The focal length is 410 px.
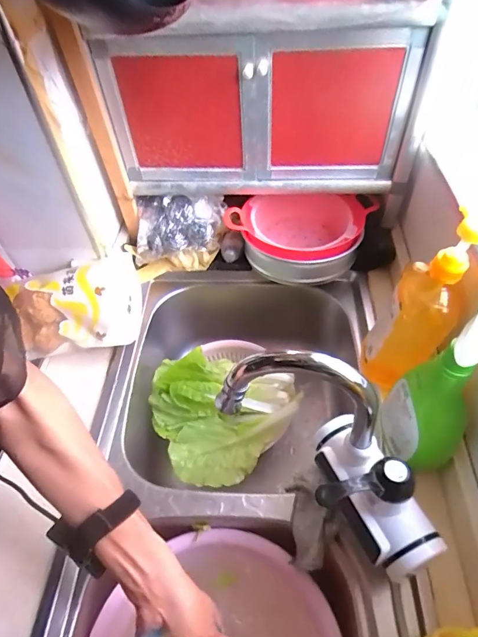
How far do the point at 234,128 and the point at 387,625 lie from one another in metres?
0.664

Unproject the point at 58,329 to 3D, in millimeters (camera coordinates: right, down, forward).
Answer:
(-278, 17, 632)

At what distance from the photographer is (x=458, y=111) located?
751 millimetres

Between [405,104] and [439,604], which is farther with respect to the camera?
[405,104]

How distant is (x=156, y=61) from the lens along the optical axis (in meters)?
0.584

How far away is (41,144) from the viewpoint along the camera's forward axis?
56.1 cm

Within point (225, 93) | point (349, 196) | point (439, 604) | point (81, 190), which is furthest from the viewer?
point (349, 196)

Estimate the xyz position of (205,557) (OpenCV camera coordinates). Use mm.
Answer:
(-45, 321, 543)

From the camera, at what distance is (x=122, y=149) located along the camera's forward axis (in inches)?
26.32

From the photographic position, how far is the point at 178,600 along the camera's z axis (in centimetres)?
36.5

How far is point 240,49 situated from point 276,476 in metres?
0.625

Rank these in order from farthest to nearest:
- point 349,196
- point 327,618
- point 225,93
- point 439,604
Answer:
point 349,196 → point 225,93 → point 327,618 → point 439,604

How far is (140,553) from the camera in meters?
0.374

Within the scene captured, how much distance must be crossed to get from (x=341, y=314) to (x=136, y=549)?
0.495 metres

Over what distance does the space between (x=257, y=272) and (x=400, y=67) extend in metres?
0.372

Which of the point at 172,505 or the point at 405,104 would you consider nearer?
the point at 172,505

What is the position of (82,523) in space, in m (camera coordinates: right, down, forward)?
(-0.143, 0.187, 0.370)

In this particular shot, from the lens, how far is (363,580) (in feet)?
1.495

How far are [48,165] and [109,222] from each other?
0.152 meters

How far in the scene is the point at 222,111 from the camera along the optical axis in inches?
23.42

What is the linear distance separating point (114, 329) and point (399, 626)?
1.704 feet

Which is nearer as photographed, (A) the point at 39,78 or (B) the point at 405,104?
(A) the point at 39,78

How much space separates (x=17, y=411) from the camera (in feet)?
1.158
